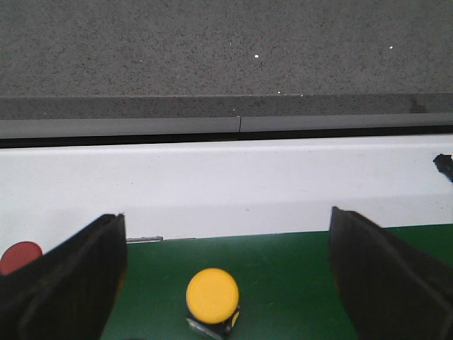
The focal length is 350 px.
(1) If the red button @ (25, 251) and the yellow button @ (213, 290) were both pushed leftward across the camera's view, which of the red button @ (25, 251) or the yellow button @ (213, 290) would be in the lead?
Solution: The red button.
(2) Bucketing x into two bins where bin 0 is the left half, which does the red button @ (25, 251) fall in, column 0 or column 1?
Solution: Column 0.
